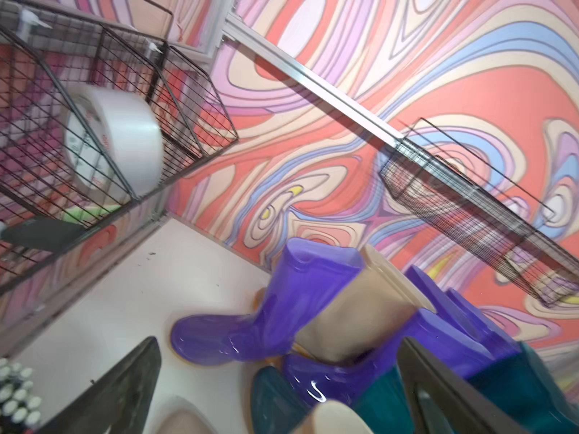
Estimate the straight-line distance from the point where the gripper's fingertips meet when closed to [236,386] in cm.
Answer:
42.0

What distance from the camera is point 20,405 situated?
172 mm

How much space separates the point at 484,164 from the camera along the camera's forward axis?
22.36 inches

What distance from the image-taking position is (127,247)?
0.524m

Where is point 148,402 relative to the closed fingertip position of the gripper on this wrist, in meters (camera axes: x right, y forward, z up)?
(-0.046, -0.010, -0.013)

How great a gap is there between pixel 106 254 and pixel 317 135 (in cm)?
53.2

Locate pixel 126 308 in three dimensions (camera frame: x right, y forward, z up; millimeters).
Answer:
(-293, 422, -153)

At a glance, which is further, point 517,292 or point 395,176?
point 517,292

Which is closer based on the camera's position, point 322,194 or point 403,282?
point 403,282

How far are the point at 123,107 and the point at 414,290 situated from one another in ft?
1.615

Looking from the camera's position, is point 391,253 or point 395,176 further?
point 391,253

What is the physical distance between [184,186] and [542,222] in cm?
89.4

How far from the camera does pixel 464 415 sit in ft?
0.218

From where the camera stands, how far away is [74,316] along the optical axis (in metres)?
0.372

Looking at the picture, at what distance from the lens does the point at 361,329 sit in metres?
0.477

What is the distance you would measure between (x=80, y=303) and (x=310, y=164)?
20.51 inches

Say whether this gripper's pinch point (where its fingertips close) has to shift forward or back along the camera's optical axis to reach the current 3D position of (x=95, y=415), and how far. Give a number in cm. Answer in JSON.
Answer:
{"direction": "back", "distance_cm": 3.5}

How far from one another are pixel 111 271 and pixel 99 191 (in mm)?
323

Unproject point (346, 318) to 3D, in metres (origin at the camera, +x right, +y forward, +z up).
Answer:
(0.111, 0.491, -0.188)

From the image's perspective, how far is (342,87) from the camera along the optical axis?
0.524 metres

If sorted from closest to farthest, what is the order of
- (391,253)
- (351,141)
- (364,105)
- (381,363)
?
(381,363), (364,105), (351,141), (391,253)

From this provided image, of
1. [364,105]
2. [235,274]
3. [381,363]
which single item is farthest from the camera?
[235,274]

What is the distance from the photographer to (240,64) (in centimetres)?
51.6

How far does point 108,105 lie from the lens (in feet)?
0.657

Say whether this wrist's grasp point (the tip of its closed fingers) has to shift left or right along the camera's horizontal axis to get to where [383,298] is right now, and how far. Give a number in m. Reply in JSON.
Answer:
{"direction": "right", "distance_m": 0.177}

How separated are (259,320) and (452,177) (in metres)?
0.493

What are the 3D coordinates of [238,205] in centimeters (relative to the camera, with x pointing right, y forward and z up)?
(-14.2, 65.9, 3.0)
